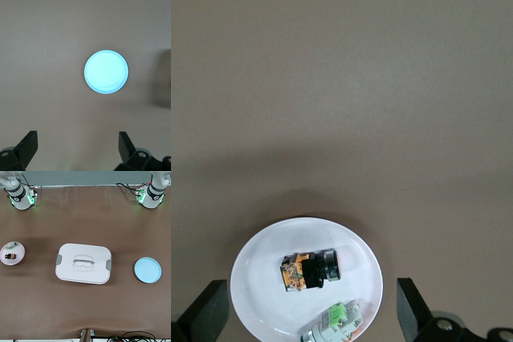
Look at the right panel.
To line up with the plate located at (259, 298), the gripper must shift left.
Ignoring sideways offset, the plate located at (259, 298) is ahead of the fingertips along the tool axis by 19.1 cm.
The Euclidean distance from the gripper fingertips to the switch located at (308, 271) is 17.1 cm.
